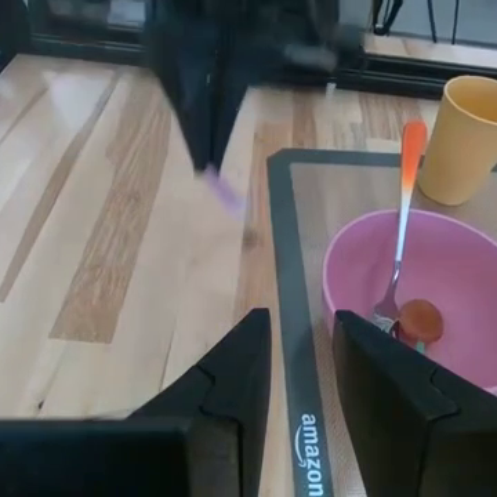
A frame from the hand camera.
the orange-handled fork seen at (402,220) depth (from camera): 34 centimetres.
jaw tip to the pink bowl seen at (481,311) distance: 28 centimetres.
the orange-handled fork seen at (402,220) lateral position vs fingertips: 10 centimetres to the right.
